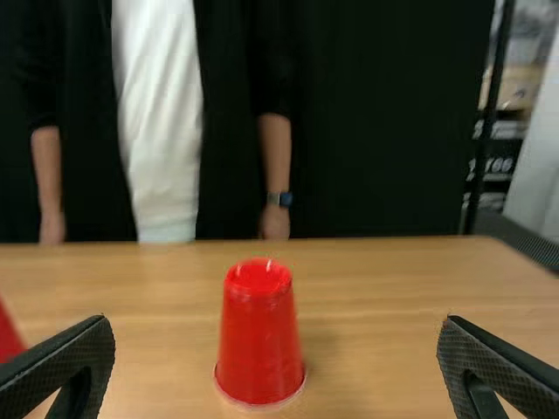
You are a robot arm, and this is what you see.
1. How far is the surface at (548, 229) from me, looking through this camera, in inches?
76.5
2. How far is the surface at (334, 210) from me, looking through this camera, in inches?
31.1
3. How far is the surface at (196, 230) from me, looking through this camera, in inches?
27.0
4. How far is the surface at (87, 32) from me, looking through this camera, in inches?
22.0
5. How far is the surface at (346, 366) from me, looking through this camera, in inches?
14.1
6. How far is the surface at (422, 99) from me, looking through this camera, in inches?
29.2
